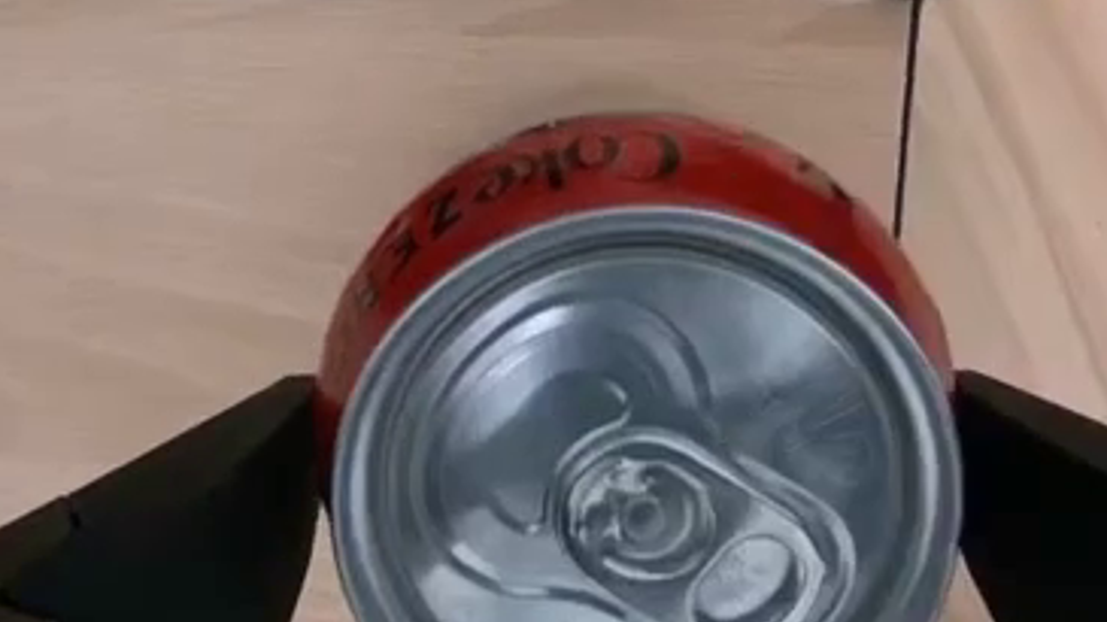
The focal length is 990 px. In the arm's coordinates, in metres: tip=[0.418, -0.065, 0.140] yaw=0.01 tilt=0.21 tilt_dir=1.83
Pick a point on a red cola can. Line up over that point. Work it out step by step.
Red cola can: at (629, 480)
Spot straight below the gripper: (642, 406)
Gap right in the image ≈ -0.002 m
Gap up in the image ≈ -0.003 m
Image right, in the arm's axes = (cos(yaw), sin(yaw)) = (cos(0.01), sin(0.01)) = (1.000, 0.010)
Image up, in the arm's axes = (-sin(yaw), cos(yaw)) = (-0.010, 1.000)
Move = gap right · image right + gap up · image up = -0.002 · (1.000, 0.010) + (-0.003) · (-0.010, 1.000) = (-0.002, -0.003) m
Target = tip + move = (0.418, -0.065) + (-0.002, -0.003) = (0.416, -0.068) m
Length of the move = √((-0.002)² + (-0.003)²) = 0.004 m
Already lined up (within 0.02 m)? 0.004 < 0.02, so yes
